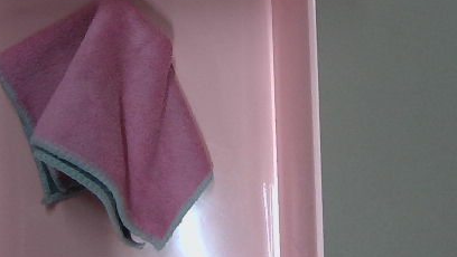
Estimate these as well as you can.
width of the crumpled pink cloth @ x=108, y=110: 11cm
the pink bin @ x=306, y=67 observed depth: 29cm
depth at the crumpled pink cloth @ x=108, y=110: 33cm
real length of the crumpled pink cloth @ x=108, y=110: 17cm
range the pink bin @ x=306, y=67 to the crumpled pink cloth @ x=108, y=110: 13cm
